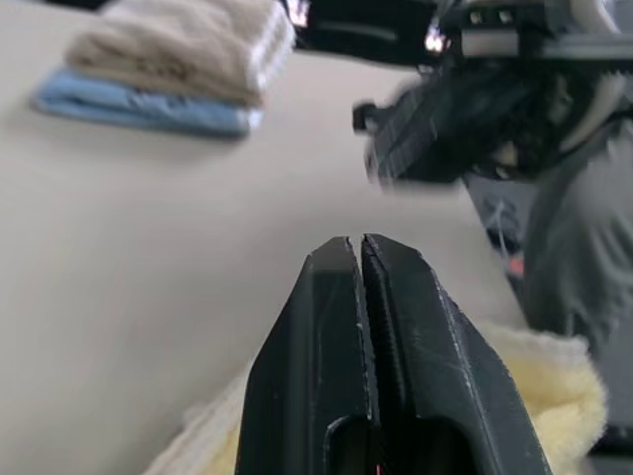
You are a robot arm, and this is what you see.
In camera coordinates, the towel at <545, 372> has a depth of 0.180 m.
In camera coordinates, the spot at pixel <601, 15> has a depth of 0.180 m.
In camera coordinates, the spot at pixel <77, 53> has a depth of 0.394 m.
